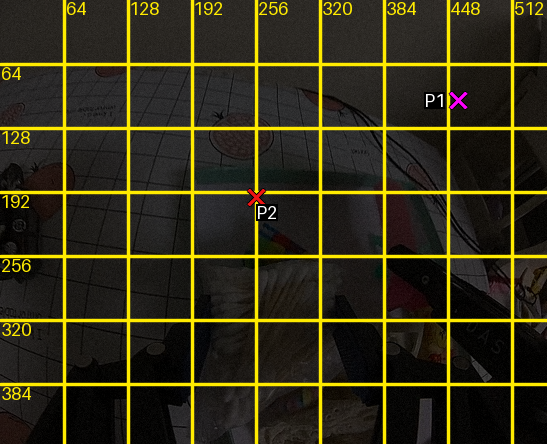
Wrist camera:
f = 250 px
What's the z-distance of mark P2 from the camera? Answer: Around 203 millimeters
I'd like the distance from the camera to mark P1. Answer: Around 348 millimeters
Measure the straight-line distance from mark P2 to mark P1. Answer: Around 456 millimeters
